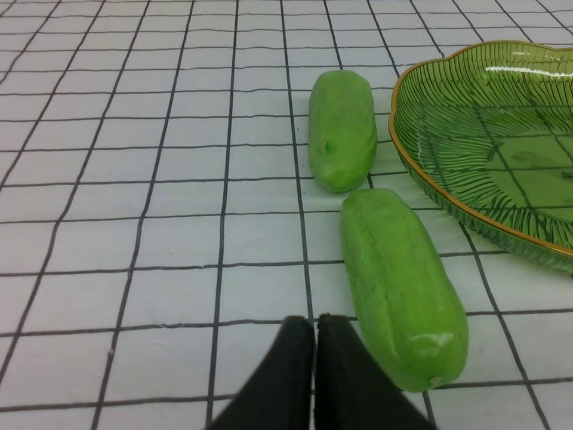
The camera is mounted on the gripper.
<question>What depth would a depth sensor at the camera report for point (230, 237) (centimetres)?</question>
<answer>About 31.3 cm</answer>
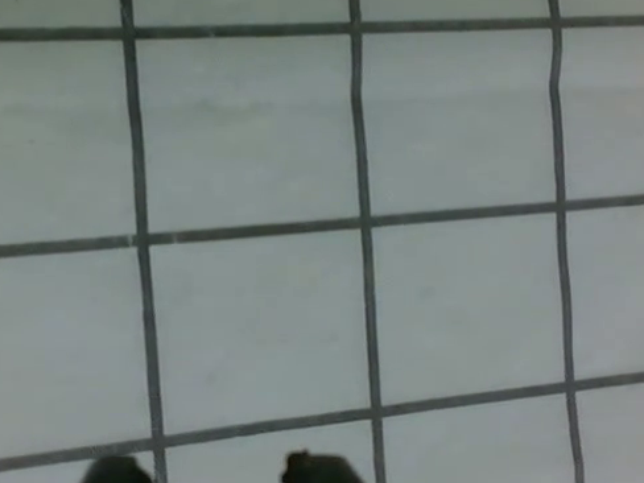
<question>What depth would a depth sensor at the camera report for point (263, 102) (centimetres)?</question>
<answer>About 24.0 cm</answer>
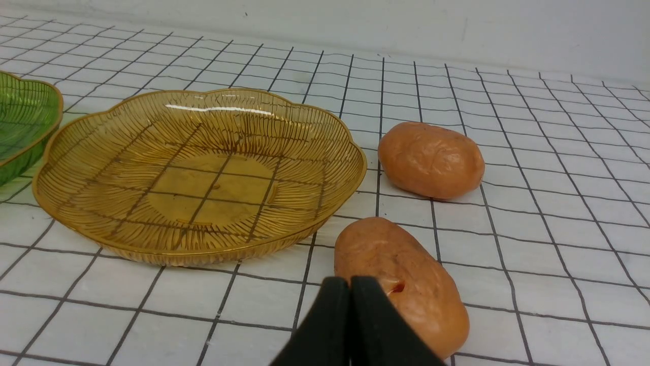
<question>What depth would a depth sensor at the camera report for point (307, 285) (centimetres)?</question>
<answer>About 31.3 cm</answer>
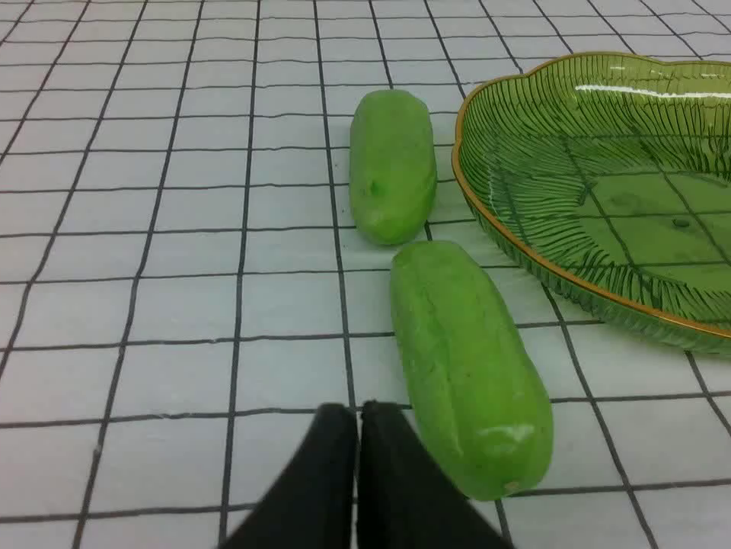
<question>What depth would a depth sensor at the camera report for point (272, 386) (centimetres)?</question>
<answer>About 27.5 cm</answer>
